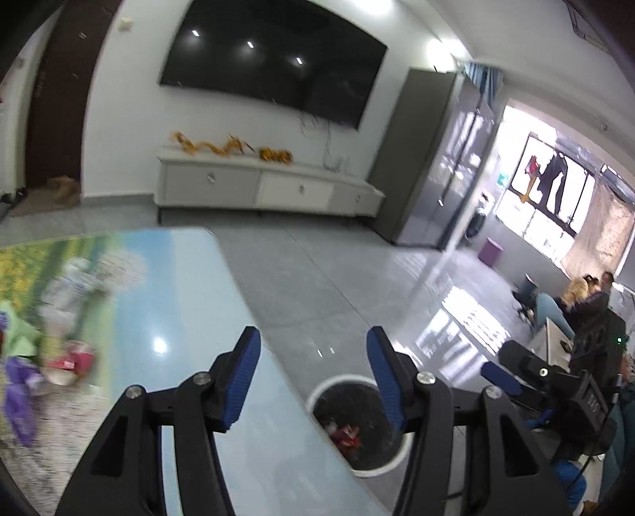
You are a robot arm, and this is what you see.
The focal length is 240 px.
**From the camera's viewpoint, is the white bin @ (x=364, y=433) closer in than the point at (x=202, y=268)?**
Nope

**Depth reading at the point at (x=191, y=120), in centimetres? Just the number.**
119.7

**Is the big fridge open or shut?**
Shut

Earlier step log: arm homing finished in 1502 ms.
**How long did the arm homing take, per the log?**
Arm homing took 1502 ms.

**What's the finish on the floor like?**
Glossy grey tile

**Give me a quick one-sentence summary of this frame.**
A living room seen from a wrist camera, with black grippers over a table, a waste bin on the floor, a wall-mounted TV above a low cabinet, a tall fridge and people sitting near a bright window.

